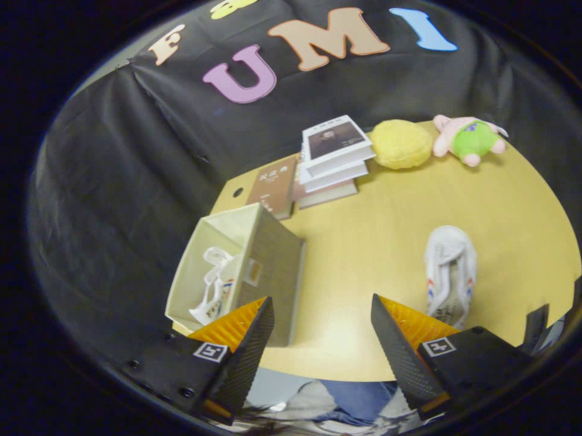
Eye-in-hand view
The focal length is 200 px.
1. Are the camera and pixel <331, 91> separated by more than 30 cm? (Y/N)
Y
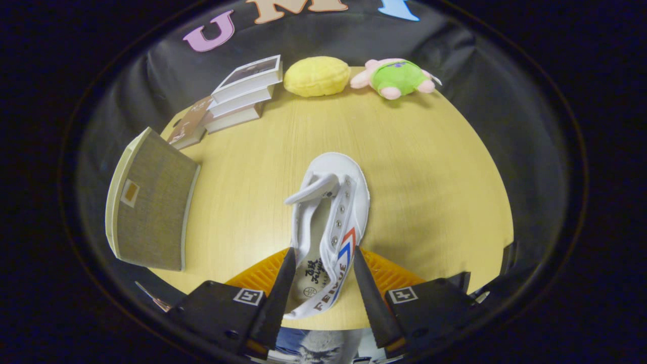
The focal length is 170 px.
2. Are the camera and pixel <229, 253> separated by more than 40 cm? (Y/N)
N
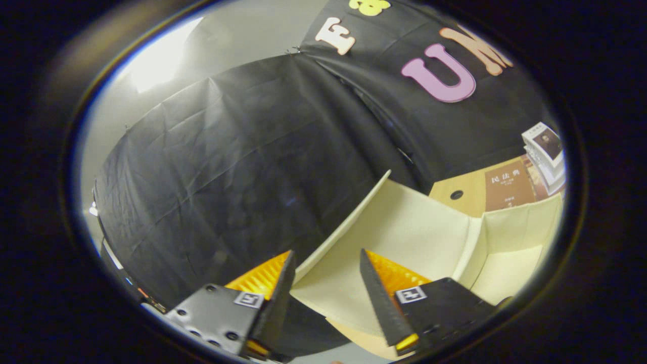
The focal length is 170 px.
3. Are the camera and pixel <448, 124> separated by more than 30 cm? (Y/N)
Y
